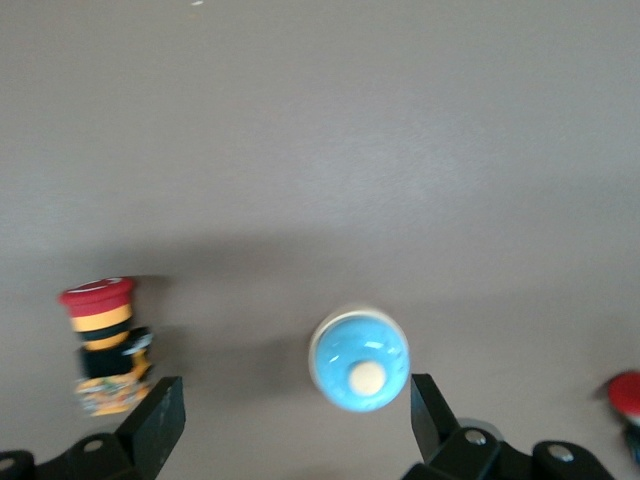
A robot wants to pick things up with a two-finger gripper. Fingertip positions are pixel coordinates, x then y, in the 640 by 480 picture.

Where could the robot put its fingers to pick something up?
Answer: [[73, 346], [165, 332]]

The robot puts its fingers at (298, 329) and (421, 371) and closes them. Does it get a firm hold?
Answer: Yes

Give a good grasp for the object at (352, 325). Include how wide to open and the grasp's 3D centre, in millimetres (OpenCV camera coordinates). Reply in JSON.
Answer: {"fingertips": [[300, 378], [417, 330]], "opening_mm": 82, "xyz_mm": [24, 73, 251]}

